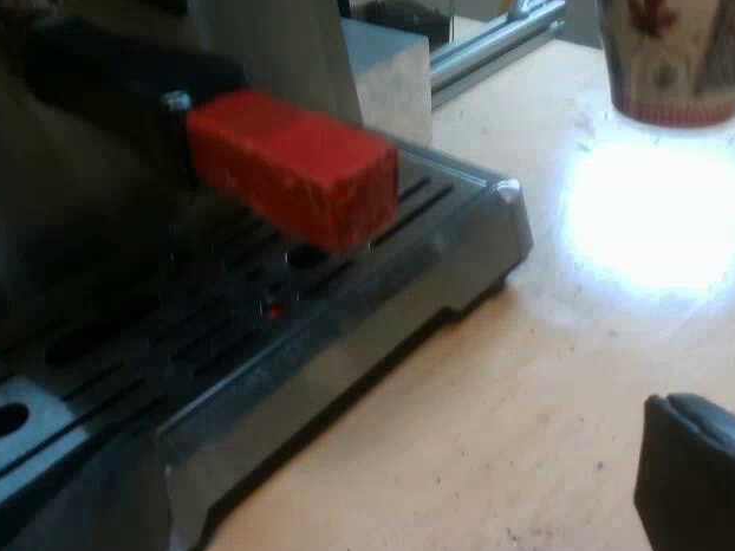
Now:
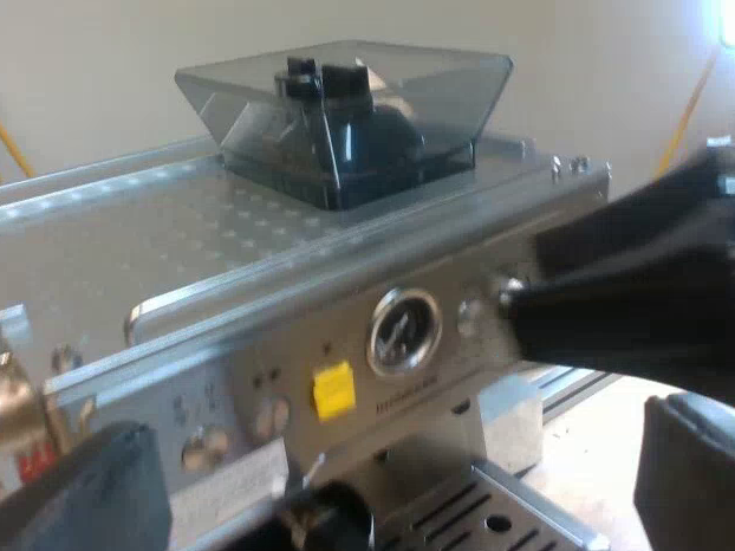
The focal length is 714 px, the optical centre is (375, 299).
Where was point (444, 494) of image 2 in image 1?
hidden
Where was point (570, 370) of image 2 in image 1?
[461, 49]
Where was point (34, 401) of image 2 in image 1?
out of view
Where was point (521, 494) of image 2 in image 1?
[407, 149]
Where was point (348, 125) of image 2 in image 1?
out of view
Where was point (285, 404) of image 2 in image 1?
out of view
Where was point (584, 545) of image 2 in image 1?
[488, 184]
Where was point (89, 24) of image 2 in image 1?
out of view
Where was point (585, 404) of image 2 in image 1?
[481, 87]
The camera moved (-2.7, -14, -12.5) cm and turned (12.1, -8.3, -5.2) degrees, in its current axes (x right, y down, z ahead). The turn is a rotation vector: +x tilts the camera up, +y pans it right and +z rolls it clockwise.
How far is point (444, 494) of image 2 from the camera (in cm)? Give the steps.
In image 1: hidden, so can't triangulate
Depth: about 54.4 cm
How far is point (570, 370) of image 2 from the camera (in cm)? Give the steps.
In image 1: (461, 49)
Lens distortion: small
Corrected for the turn = (461, 49) rotated by (-12.1, 8.3, 5.2) degrees = (577, 217)
Parallax in y = 217 - 370 = -153 px
Pixels from centre = 217 - 299 = -82 px
Depth = (focal length * move down - pixels from centre * move ahead) / parallax = (714 * (-14) - (-82) * (-12.5)) / (-153) = (-9996 - 1025) / (-153) = -11021 / (-153) = 72.0 cm
